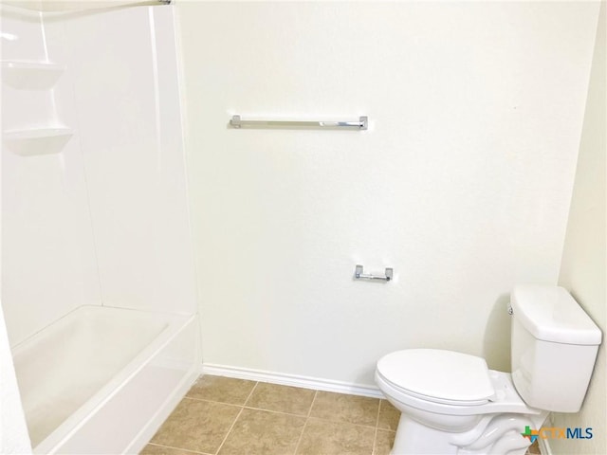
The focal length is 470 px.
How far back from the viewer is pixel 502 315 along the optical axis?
1963mm

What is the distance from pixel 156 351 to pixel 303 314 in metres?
0.66

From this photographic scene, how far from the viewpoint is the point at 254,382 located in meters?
2.32

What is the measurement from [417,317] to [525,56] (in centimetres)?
110

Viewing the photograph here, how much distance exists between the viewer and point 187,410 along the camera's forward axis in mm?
2121

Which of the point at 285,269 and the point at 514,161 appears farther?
the point at 285,269

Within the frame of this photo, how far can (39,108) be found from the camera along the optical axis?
2043mm

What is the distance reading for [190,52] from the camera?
1991 mm

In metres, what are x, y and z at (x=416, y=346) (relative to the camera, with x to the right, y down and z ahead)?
(0.50, 0.52, 2.08)

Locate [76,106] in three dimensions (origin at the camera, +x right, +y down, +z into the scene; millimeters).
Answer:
(-1013, -540, 2117)

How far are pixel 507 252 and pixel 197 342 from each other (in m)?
1.48

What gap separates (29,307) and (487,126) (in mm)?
2041

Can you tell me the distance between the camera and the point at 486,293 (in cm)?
195

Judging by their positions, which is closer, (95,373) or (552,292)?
(552,292)

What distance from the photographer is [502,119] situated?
1763 mm

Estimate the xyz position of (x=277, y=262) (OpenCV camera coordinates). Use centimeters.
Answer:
(-12, 16, 215)

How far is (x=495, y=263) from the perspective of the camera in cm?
191

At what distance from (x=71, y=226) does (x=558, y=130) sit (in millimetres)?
2131

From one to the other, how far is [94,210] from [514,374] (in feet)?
6.35

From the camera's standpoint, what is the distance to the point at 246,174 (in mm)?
2070

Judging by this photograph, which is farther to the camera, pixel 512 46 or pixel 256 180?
pixel 256 180
